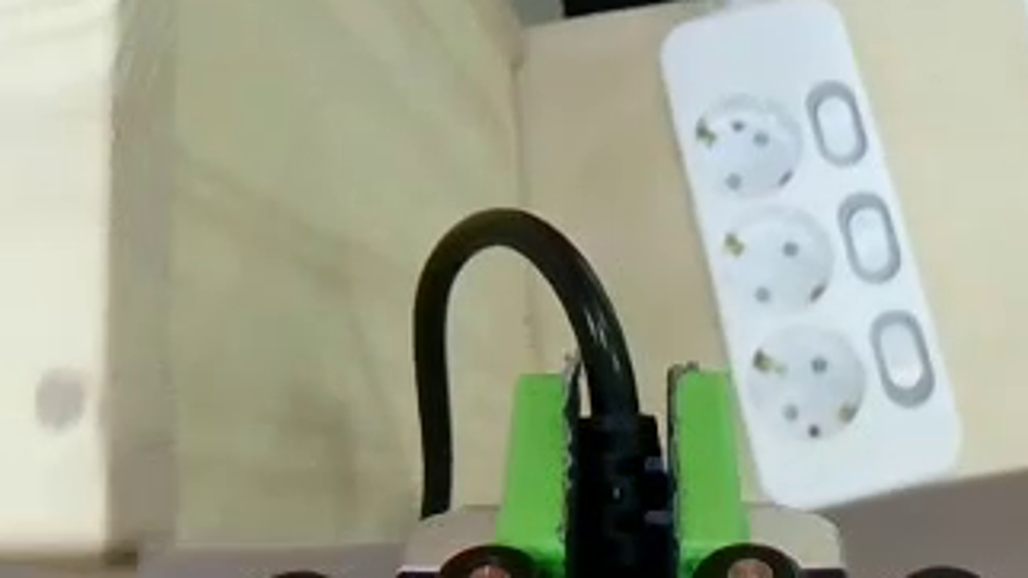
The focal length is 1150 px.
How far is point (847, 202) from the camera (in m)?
0.383
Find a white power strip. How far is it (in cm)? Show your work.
Position in the image: (834, 352)
Opposite edges: (747, 5), (870, 497)
Size in pixels = √((870 - 747)² + (497 - 5)²) = 507 px
True size ≈ 17.7 cm
Distance from the camera = focal length × true size / size in pixels = 1150 × 17.7 / 507 = 40.1 cm
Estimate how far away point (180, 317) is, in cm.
16.2
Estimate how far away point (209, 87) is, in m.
0.181
